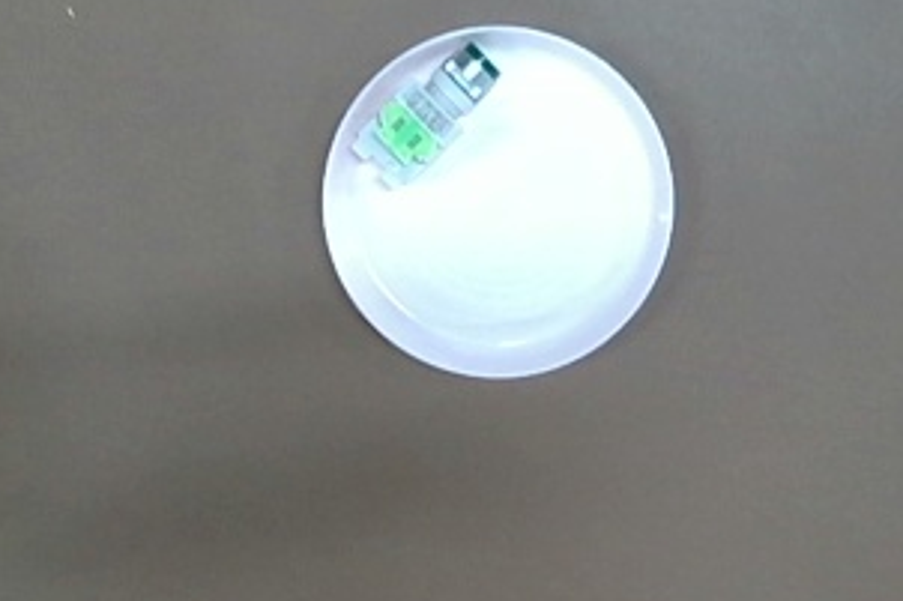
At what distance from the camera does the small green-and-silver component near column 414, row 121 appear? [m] 0.59
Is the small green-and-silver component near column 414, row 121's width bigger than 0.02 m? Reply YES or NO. YES
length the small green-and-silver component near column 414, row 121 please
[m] 0.08
